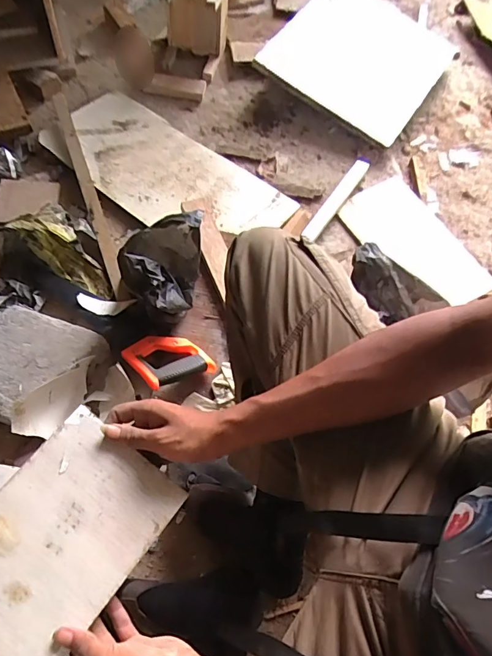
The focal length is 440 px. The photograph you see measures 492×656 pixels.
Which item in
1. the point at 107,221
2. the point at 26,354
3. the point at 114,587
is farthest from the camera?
the point at 107,221

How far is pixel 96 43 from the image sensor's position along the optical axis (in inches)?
48.24

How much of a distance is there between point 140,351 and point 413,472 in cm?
49.5

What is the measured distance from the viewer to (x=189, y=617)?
0.53m

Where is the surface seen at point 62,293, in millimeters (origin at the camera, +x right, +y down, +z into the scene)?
(-370, -65, 853)

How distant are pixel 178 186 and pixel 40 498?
0.78m

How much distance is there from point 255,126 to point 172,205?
0.32 meters

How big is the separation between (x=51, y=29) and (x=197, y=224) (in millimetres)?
758

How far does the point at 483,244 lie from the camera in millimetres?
1121

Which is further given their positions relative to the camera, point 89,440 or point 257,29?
point 257,29

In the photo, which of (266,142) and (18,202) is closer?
(18,202)

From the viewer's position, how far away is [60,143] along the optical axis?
3.344 ft

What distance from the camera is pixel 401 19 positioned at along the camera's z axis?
4.550 ft

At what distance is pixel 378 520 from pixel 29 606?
32.6cm

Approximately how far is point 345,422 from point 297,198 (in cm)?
70.7

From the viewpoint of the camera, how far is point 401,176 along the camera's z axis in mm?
1142

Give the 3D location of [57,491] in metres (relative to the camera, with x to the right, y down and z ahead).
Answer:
(-0.187, 0.162, 0.392)

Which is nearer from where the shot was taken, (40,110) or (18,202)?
(18,202)

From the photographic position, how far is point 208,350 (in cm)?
81.6

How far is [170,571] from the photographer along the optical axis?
0.63 meters

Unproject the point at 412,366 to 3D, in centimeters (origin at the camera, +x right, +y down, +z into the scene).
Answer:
(14.8, 3.9, 41.5)

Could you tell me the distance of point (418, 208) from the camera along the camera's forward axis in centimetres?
111.1

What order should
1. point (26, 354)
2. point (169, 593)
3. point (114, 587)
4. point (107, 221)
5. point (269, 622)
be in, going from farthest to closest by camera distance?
point (107, 221)
point (26, 354)
point (269, 622)
point (169, 593)
point (114, 587)
